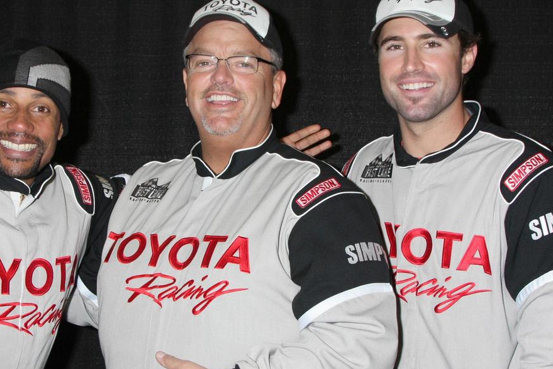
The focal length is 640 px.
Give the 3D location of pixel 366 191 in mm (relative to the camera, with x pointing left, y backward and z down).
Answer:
(-247, -1784, 18)

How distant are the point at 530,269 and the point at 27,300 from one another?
1.21m

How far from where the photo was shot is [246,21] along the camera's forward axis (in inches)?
64.1

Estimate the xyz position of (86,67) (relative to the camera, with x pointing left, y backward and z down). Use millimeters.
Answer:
(750, -2470, -463)

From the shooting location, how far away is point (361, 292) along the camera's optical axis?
4.34 feet

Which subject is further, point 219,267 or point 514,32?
point 514,32

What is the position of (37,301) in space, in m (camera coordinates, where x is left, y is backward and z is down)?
(0.62, -1.61, 0.30)

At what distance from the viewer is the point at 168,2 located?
97.3 inches

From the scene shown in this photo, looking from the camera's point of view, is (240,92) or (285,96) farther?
(285,96)

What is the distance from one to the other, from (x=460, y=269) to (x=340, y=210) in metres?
0.35

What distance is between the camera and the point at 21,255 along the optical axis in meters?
1.59

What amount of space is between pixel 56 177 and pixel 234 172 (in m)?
0.58

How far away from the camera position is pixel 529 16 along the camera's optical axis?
2.36 meters

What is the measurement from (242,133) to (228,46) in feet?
0.73

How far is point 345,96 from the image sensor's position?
2408mm

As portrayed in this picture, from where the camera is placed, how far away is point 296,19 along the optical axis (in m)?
2.41

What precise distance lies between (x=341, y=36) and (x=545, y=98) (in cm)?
76

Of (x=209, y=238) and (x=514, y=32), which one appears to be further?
(x=514, y=32)

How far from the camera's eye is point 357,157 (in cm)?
192

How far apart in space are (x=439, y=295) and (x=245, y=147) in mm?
598

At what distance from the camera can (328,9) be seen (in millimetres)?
2417
